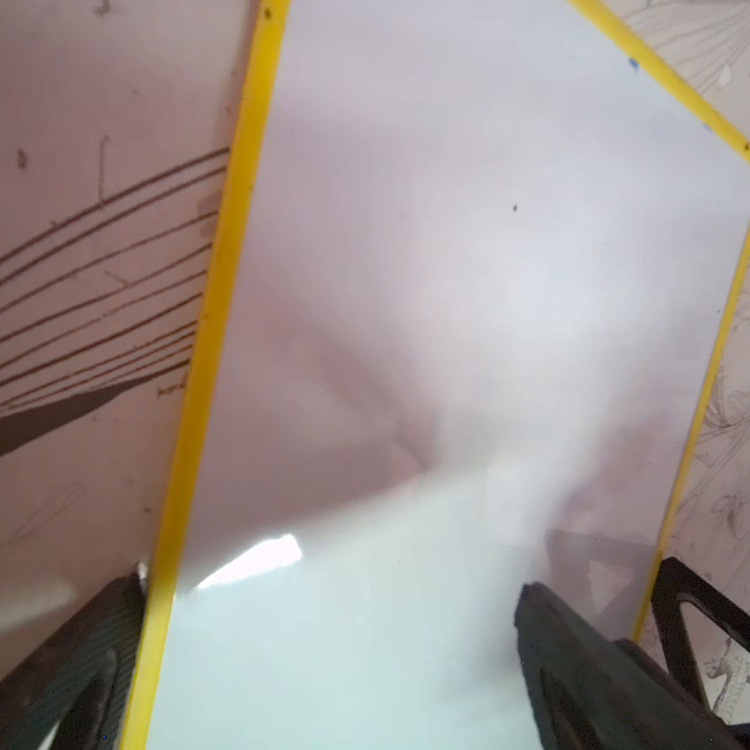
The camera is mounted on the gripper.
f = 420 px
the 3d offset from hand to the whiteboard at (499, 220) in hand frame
4.6 cm right, 7.0 cm up and 5.8 cm forward in the gripper frame.
